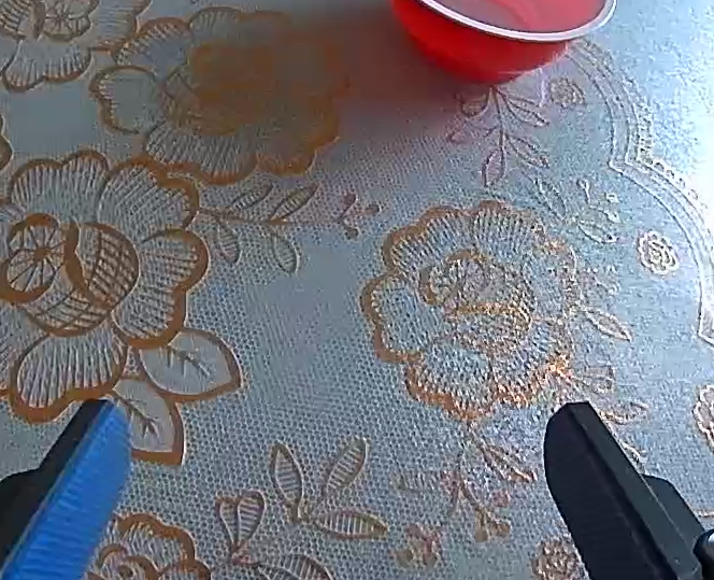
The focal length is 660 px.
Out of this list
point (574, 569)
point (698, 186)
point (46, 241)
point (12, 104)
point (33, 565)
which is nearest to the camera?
point (33, 565)

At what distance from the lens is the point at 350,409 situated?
23.2 cm

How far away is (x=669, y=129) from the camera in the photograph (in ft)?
1.027

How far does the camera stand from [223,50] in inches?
11.65

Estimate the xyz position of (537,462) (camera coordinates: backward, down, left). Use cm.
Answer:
(-23.2, 6.4, -6.6)

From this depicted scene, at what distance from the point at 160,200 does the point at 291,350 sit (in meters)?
0.082

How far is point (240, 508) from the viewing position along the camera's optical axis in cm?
21.3

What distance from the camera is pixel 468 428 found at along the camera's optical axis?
0.234 meters

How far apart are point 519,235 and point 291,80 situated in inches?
4.90

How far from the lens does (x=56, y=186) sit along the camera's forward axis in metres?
0.254

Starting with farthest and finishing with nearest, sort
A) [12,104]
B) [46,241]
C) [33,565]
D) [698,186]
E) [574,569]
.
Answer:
[698,186]
[12,104]
[46,241]
[574,569]
[33,565]

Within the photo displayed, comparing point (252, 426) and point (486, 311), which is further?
point (486, 311)

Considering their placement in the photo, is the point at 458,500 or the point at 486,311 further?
the point at 486,311

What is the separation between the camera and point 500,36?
24.8cm

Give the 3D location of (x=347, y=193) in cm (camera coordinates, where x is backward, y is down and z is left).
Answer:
(-27.0, -4.0, 0.4)

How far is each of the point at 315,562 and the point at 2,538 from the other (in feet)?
0.482

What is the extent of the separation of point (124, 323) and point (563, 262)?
0.584 feet

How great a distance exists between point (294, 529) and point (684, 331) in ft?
0.593

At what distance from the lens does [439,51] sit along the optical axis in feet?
0.930

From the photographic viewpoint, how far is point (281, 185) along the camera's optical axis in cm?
26.8

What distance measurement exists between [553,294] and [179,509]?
0.165m

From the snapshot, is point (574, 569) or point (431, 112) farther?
point (431, 112)

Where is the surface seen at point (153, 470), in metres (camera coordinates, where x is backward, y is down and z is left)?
(-0.214, 0.063, 0.069)
